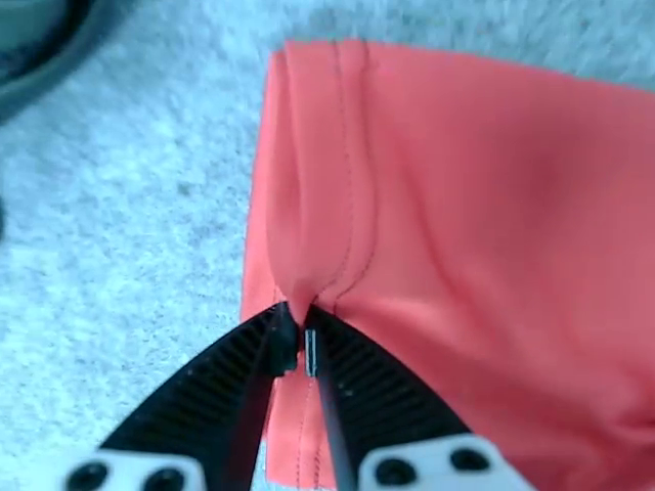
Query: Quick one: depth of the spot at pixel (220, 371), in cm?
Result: 10.1 centimeters
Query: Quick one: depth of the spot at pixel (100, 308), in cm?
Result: 15.7 centimeters
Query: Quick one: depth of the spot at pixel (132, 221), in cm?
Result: 14.5 centimeters
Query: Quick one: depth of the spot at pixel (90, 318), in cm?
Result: 15.9 centimeters
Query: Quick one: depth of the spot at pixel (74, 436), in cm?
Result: 18.8 centimeters
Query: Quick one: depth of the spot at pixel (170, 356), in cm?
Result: 16.8 centimeters
